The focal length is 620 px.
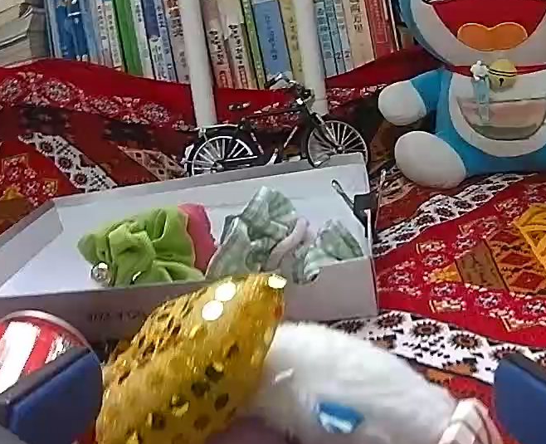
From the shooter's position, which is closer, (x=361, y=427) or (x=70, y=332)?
(x=361, y=427)

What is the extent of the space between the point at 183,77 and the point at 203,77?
53 millimetres

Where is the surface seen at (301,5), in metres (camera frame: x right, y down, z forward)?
(0.026, -0.203, 0.557)

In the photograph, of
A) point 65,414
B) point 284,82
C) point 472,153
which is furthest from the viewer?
point 284,82

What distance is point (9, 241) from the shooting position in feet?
1.591

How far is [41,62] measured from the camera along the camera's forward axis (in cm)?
57.8

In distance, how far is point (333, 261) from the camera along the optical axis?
326 millimetres

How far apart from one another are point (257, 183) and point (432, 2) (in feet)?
0.696

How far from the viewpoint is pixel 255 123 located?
0.594 m

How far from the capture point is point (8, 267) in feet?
1.551

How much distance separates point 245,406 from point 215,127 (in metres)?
0.406

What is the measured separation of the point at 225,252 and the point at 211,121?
292 millimetres

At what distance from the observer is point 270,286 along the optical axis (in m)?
0.203

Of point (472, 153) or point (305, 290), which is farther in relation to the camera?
point (472, 153)

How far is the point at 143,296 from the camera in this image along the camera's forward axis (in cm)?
33.4

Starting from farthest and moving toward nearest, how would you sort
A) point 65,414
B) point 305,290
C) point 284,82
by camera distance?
point 284,82 → point 305,290 → point 65,414

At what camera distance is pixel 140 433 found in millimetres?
177

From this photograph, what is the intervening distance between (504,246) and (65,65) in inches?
17.74

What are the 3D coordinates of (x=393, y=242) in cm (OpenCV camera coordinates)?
(8.1, 1.4, 41.1)

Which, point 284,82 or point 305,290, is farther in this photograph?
point 284,82

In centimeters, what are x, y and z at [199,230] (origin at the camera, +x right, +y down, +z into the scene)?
(-4.7, 0.5, 39.8)

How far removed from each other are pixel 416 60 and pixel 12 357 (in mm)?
456

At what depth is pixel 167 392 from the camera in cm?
17.9
